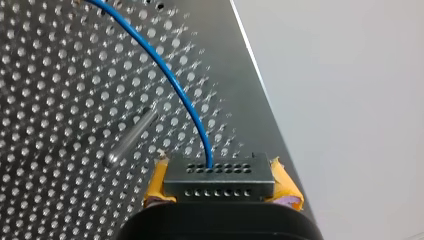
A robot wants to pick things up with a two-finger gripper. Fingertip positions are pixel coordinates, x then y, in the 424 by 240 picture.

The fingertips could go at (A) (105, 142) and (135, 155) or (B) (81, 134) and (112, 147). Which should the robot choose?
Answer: A

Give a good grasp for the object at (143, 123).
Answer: [[86, 128], [156, 162]]

